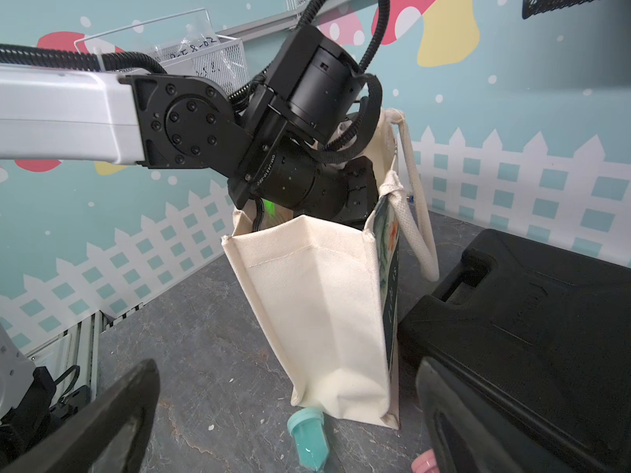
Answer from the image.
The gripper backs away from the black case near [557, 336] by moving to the left.
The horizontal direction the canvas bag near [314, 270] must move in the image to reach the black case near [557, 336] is right.
